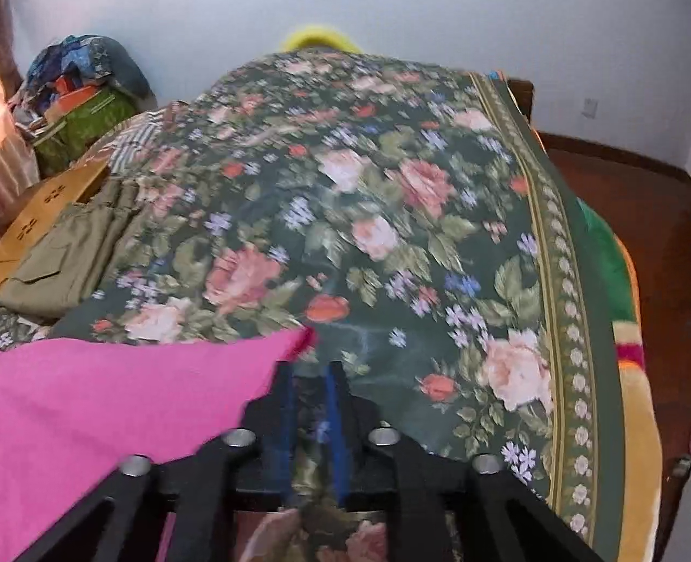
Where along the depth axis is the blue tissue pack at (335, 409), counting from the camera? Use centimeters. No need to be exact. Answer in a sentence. This photo doesn't show any blue tissue pack.
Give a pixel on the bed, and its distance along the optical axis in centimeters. (369, 215), 26 cm
